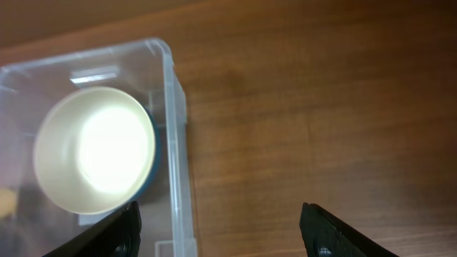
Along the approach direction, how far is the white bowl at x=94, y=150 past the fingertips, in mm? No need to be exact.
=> 291mm
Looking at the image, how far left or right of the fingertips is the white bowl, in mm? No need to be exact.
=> left: 243mm
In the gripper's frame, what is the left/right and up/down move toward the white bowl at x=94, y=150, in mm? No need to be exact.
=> left: 243mm, down: 142mm
